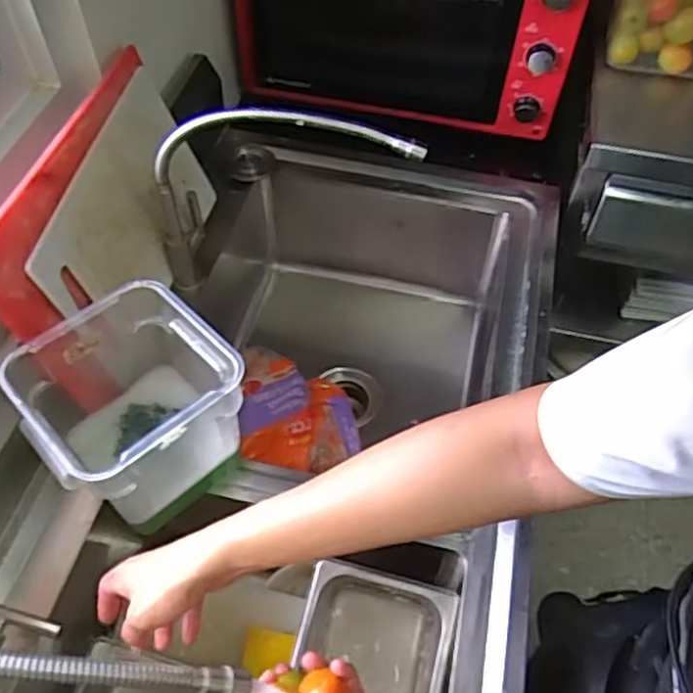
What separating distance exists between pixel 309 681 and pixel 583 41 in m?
1.00

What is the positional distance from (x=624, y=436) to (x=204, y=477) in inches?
19.72

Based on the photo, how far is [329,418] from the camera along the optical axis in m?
0.98

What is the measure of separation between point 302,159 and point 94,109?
0.39 m

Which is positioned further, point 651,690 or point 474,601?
point 474,601

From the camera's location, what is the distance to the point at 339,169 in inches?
43.49

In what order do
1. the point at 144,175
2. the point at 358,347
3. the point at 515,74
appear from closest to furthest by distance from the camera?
the point at 144,175
the point at 515,74
the point at 358,347

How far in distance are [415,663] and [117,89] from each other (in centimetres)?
77.3

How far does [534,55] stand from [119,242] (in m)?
0.69

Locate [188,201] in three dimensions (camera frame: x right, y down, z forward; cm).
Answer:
(-21.3, -19.6, 92.2)

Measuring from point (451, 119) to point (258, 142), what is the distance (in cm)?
35.1

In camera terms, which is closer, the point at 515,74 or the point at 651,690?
the point at 651,690

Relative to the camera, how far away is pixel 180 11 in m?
1.48

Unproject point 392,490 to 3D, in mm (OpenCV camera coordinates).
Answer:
(32, 102, 486)

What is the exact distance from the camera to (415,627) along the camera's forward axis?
0.80 m

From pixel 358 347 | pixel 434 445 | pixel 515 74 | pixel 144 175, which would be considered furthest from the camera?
pixel 358 347

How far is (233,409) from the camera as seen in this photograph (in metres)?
0.69

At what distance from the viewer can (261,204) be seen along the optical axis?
1.14 m

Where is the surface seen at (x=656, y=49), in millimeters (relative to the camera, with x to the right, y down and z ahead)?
(465, -447, 1017)

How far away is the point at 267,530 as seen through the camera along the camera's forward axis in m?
0.52

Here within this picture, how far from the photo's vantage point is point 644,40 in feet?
3.29

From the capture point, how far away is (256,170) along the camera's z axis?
1095 mm

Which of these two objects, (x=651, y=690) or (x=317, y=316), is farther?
(x=317, y=316)
